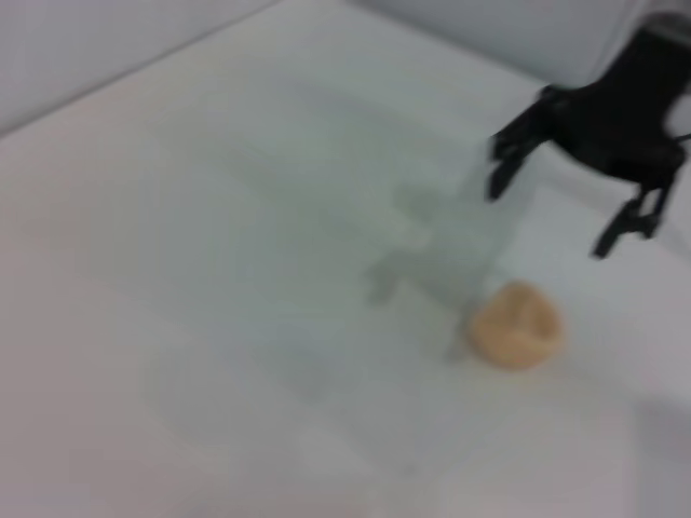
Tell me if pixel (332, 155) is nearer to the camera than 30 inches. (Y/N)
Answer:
Y
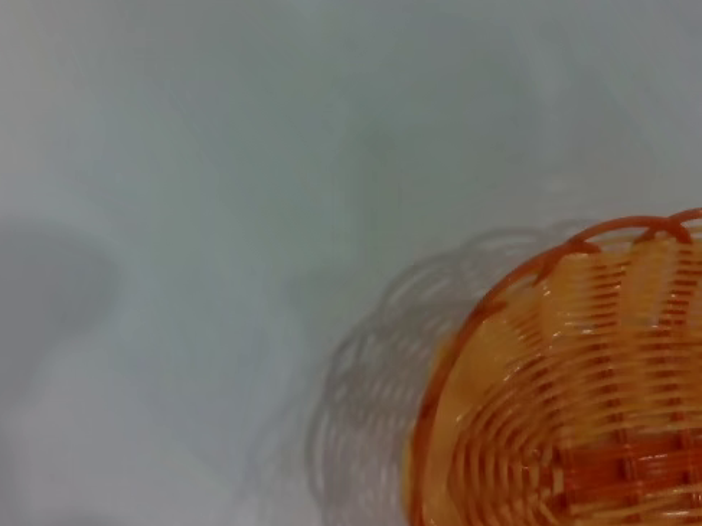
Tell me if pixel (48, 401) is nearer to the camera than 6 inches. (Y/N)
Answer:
N
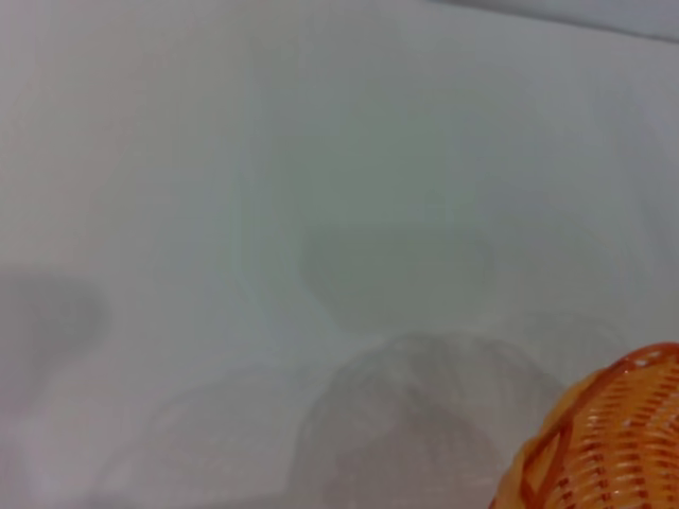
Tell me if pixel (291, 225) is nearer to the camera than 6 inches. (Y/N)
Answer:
N
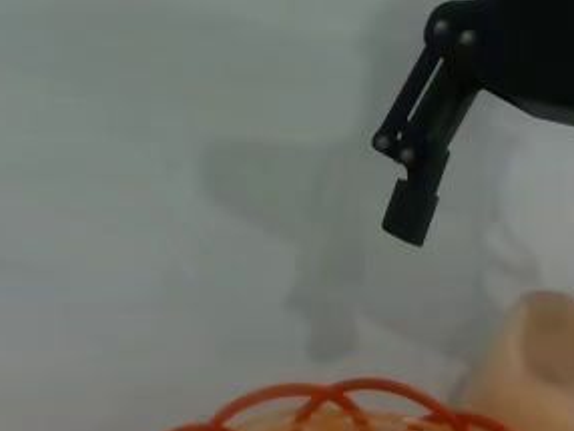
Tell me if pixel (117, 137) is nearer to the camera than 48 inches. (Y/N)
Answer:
Y
